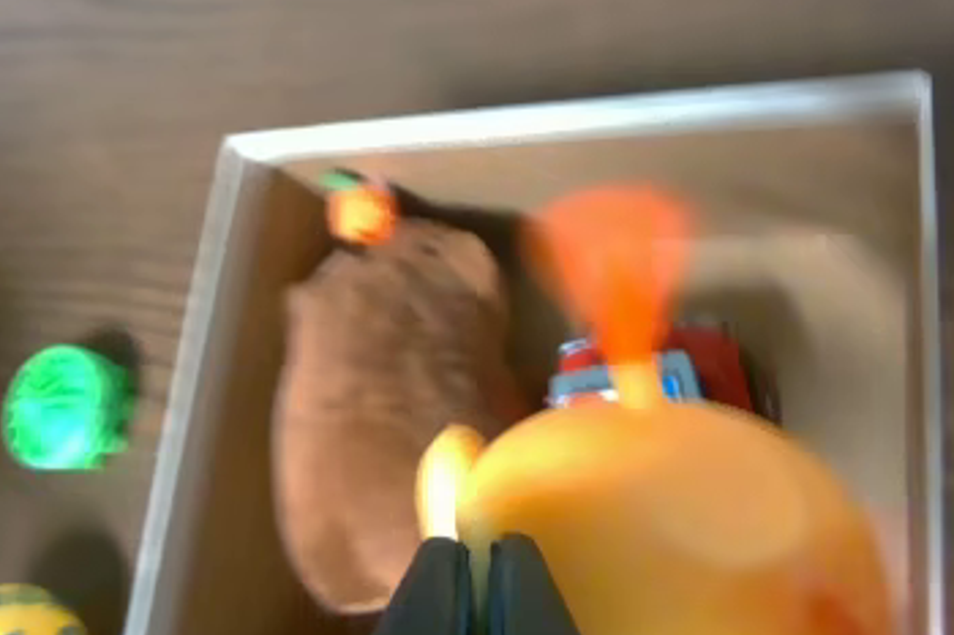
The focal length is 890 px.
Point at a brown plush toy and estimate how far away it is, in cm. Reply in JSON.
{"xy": [396, 369], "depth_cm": 23.1}
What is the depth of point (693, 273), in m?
0.293
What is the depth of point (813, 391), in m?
0.269
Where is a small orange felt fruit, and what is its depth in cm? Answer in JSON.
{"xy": [358, 197], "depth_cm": 26.3}
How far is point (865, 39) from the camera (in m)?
0.294
